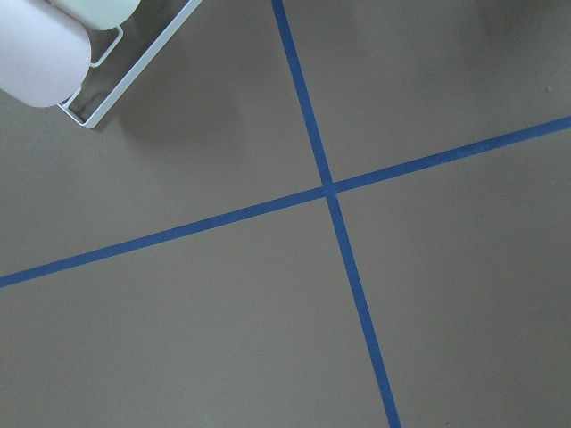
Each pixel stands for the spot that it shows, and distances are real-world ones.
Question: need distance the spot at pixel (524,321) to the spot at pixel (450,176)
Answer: Around 140 millimetres.

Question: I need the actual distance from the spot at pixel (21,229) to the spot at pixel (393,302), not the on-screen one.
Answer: About 358 millimetres.

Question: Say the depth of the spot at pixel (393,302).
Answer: About 367 millimetres.

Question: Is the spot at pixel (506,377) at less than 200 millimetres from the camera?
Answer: no

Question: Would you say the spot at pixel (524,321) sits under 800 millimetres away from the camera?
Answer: yes

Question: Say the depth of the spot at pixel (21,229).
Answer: Roughly 401 millimetres.

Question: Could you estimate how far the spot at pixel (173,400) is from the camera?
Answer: Roughly 386 millimetres.

